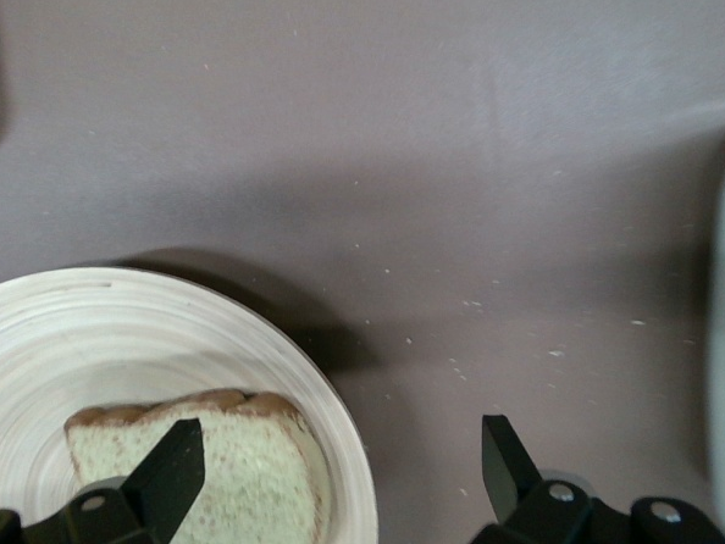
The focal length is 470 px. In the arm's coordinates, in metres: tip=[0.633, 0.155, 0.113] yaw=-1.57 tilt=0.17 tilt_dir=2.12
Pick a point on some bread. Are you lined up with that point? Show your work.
Bread: at (266, 494)
Spot straight below the gripper: (381, 316)
Error right in the image ≈ -0.057 m
Error up in the image ≈ -0.086 m
Image right, in the arm's axes = (cos(yaw), sin(yaw)) = (cos(-1.57), sin(-1.57)) = (0.001, -1.000)
Image up, in the arm's axes = (-sin(yaw), cos(yaw)) = (1.000, 0.001)
Move = error right × image right + error up × image up = -0.057 × (0.001, -1.000) + (-0.086) × (1.000, 0.001) = (-0.086, 0.057) m
Goal = tip + move = (0.633, 0.155) + (-0.086, 0.057) = (0.547, 0.212) m
Distance to move = √((-0.086)² + 0.057²) = 0.103 m
Lined up (within 0.02 m)? 0.103 ≥ 0.02, so no
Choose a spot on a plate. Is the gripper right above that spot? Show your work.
Plate: at (79, 337)
Spot straight below the gripper: (381, 316)
Error right in the image ≈ -0.160 m
Error up in the image ≈ -0.003 m
Image right, in the arm's axes = (cos(yaw), sin(yaw)) = (cos(-1.57), sin(-1.57)) = (0.001, -1.000)
Image up, in the arm's axes = (-sin(yaw), cos(yaw)) = (1.000, 0.001)
Move = error right × image right + error up × image up = -0.160 × (0.001, -1.000) + (-0.003) × (1.000, 0.001) = (-0.003, 0.160) m
Goal = tip + move = (0.633, 0.155) + (-0.003, 0.160) = (0.630, 0.315) m
Distance to move = √((-0.003)² + 0.160²) = 0.160 m
Lined up (within 0.02 m)? 0.160 ≥ 0.02, so no
